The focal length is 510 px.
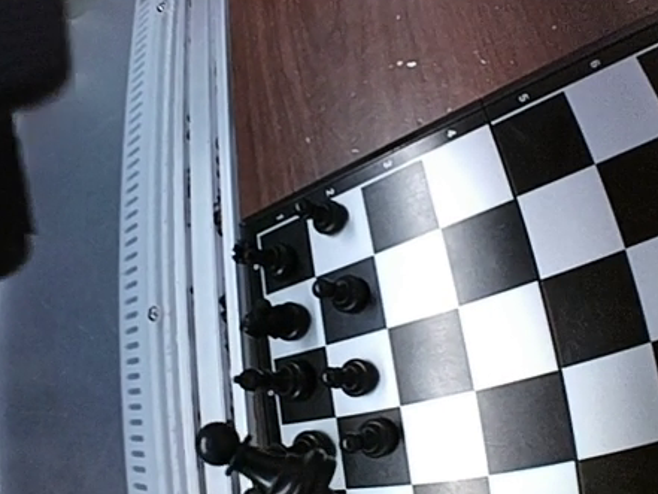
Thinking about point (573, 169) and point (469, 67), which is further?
point (469, 67)

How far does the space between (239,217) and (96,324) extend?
17.2cm

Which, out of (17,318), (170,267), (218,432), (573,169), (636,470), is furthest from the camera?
(17,318)

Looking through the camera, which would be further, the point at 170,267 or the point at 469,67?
the point at 170,267

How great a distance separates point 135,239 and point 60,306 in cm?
14.0

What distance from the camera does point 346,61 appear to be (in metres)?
0.262

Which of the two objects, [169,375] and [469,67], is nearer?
[469,67]

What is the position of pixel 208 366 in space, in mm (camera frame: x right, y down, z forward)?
(-70, 70, 286)

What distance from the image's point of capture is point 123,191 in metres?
0.381

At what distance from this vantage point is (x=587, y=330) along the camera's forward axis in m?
0.153

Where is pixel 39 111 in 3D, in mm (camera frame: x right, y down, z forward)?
(-385, -183, 585)

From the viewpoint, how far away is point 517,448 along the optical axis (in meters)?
0.159

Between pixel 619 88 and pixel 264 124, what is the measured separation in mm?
199

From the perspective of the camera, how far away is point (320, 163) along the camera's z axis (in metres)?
0.261

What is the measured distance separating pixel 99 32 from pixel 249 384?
481mm

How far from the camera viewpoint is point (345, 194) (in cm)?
22.6

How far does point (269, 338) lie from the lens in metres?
0.238

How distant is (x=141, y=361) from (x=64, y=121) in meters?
0.332

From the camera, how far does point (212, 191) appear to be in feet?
1.026

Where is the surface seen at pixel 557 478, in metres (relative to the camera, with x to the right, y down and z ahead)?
(0.078, 0.077, 0.147)

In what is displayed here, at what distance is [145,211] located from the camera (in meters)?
0.353

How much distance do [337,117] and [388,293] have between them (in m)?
0.104

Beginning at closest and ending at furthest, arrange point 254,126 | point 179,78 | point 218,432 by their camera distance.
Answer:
1. point 218,432
2. point 254,126
3. point 179,78
